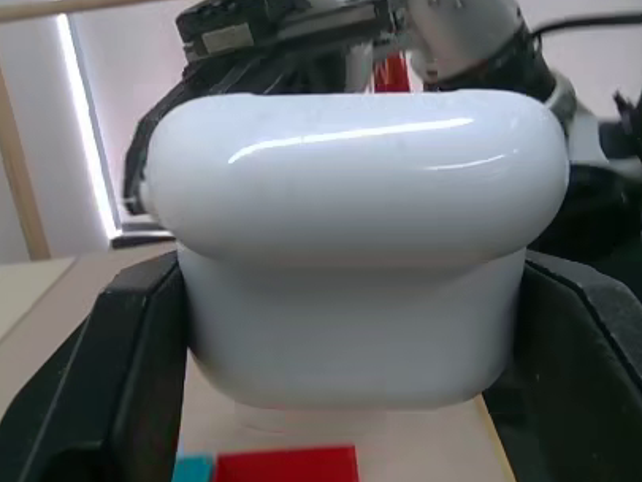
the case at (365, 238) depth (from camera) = 3.0 in
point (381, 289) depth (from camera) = 3.4 in
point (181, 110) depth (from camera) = 3.2 in
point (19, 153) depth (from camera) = 41.2 in
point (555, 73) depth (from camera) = 13.8 in
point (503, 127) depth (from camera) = 3.0 in
